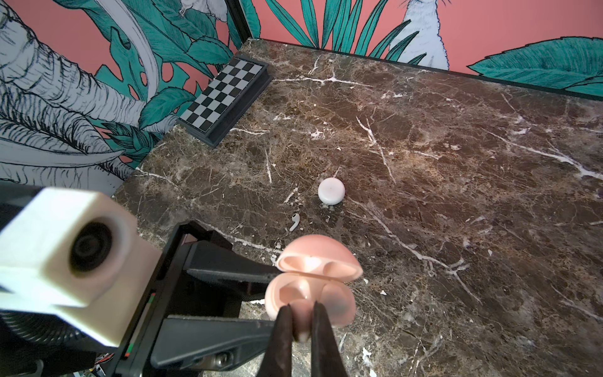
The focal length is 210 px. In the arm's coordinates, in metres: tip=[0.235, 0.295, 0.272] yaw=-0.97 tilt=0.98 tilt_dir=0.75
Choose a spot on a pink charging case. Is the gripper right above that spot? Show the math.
Pink charging case: pixel (339, 305)
Where the gripper would land: (335, 317)
Error right in the image ≈ 0.019 m
Error up in the image ≈ 0.004 m
Image right, in the arm's axes = (cos(yaw), sin(yaw)) = (cos(-0.97), sin(-0.97)) = (0.565, -0.825)
Image up, in the arm's axes = (-sin(yaw), cos(yaw)) = (0.825, 0.565)
Move = error right * image right + error up * image up = 0.019 * (0.565, -0.825) + 0.004 * (0.825, 0.565) = (0.014, -0.013) m
New position = tip + move = (0.235, 0.295) + (0.014, -0.013) = (0.249, 0.282) m
Length of the move = sqrt(0.014^2 + (-0.013)^2) = 0.019 m
Lined up (within 0.02 m)? 0.019 < 0.02, so yes
